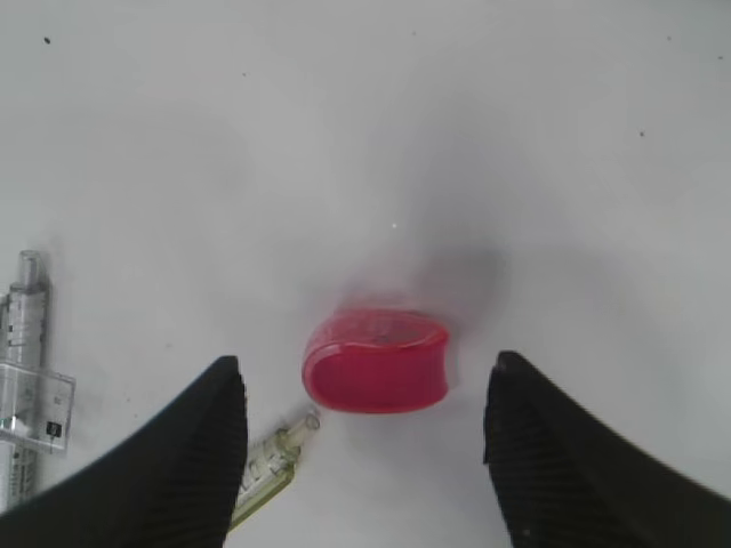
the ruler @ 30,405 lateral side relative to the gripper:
left
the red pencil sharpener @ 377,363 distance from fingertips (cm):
2.4
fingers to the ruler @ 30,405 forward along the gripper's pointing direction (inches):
2.1
